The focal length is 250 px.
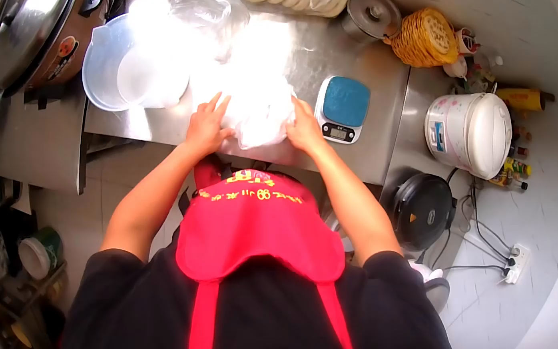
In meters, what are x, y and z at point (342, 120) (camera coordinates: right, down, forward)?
(0.178, -0.156, 0.672)

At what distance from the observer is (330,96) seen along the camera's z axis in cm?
65.4

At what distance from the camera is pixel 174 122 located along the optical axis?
0.64 metres

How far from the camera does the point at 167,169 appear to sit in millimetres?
432

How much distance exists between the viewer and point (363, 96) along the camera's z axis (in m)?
0.67

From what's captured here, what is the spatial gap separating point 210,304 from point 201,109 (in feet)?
1.49

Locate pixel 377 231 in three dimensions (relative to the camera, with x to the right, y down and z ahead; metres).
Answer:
(0.173, 0.098, 0.400)

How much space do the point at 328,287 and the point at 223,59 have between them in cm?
60.7

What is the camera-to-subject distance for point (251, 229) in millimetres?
304

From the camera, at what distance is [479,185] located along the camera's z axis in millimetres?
832

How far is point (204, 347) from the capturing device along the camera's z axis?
0.15 meters

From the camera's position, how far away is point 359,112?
0.68m

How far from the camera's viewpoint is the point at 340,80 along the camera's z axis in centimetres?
65.8

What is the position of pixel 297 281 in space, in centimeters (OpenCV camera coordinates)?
(1.9, 11.1, 23.8)

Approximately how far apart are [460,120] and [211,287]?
743 mm

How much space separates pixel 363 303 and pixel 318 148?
36.8cm
